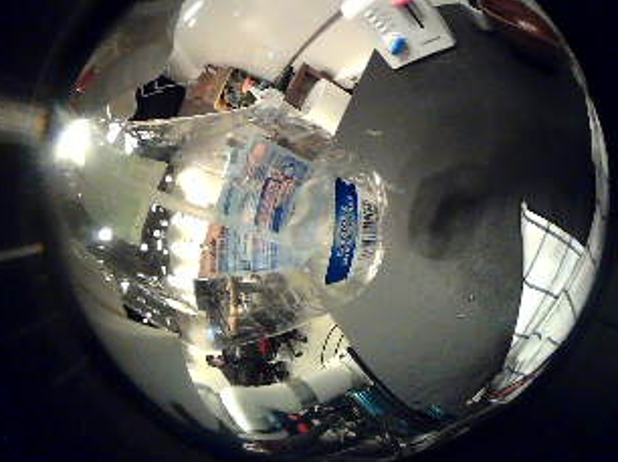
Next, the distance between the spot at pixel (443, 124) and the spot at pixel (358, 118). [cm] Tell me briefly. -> Best guess: 21.1 cm.
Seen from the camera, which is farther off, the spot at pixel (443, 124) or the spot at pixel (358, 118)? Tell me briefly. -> The spot at pixel (358, 118) is further away.
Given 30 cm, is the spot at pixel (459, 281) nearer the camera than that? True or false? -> true
